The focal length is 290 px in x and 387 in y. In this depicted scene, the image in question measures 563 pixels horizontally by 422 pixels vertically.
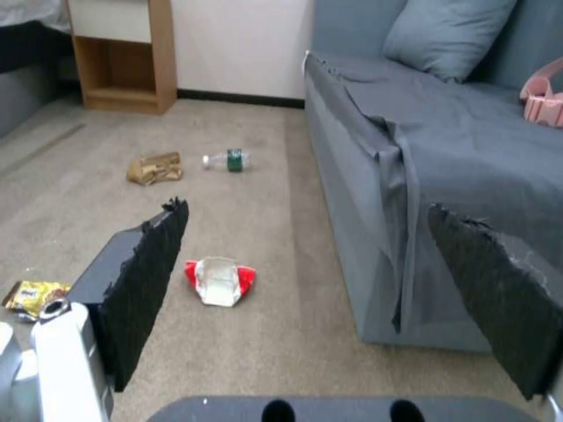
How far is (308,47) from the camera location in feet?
5.652

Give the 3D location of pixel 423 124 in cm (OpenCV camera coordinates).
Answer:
(24.9, -11.7, 50.4)

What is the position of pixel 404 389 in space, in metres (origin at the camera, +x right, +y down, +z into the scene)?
(0.216, 0.235, 0.507)

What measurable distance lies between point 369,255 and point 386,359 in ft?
0.539

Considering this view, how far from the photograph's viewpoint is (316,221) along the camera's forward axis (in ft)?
2.900

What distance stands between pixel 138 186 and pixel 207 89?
995 millimetres

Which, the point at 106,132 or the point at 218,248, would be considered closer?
the point at 218,248

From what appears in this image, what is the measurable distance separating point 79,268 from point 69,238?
0.110 metres

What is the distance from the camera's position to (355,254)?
59.3 cm

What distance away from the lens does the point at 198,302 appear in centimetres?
61.4

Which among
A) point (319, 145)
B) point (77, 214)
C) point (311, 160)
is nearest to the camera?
point (77, 214)

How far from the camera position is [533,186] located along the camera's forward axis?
0.392 meters

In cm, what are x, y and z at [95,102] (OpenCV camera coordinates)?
(-98.8, -44.1, 150.6)

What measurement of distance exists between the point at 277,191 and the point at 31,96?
4.129 ft

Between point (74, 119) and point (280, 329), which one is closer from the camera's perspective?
point (280, 329)

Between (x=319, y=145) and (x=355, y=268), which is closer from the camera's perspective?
(x=355, y=268)

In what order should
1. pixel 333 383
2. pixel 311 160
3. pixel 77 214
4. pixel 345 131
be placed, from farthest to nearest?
pixel 311 160
pixel 77 214
pixel 345 131
pixel 333 383

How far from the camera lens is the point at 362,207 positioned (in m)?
0.507

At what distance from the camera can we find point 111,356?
2.55 inches

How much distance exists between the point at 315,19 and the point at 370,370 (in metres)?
1.405

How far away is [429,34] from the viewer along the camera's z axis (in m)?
1.094

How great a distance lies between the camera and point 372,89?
0.741 metres

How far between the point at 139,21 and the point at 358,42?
3.638 feet
